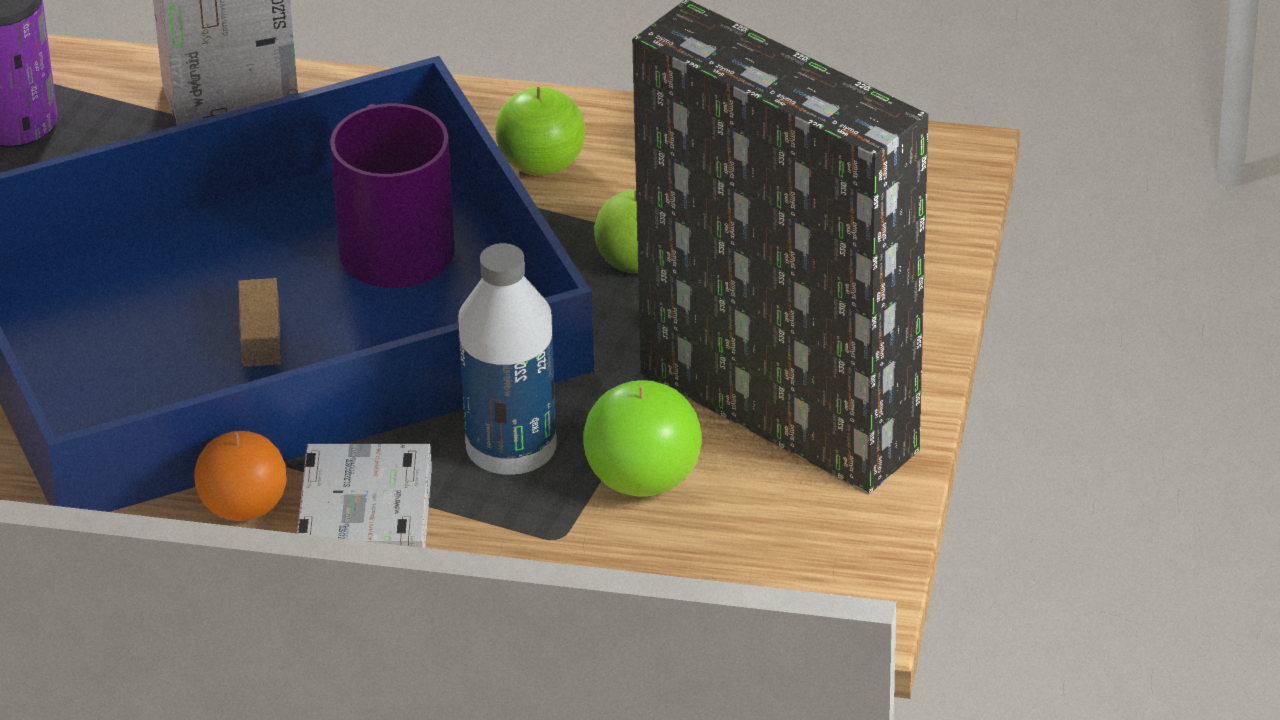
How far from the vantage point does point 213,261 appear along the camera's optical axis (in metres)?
3.511

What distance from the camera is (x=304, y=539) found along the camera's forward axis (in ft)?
9.731

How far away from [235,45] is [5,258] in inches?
9.56

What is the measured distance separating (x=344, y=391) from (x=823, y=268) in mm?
360

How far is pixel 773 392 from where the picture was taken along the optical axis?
332.0 cm

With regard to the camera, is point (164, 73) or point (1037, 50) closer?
point (164, 73)

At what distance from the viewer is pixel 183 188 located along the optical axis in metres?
3.548

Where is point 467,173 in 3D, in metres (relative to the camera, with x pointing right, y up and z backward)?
(-0.129, 0.139, -3.565)

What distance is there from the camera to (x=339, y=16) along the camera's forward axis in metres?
5.062

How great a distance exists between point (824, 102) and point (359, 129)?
1.510 feet

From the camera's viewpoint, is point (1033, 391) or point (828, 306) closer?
point (828, 306)

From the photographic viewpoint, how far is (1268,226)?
4.768m

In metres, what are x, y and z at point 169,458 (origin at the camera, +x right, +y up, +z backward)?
(-0.326, -0.068, -3.304)

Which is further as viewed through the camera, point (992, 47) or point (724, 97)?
point (992, 47)

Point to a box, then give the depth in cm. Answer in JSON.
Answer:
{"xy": [259, 322], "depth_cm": 341.6}

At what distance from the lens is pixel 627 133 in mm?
3622

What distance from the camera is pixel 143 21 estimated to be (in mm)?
5062

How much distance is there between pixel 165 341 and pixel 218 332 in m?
0.039

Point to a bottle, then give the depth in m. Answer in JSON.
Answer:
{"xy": [507, 367], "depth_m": 3.268}
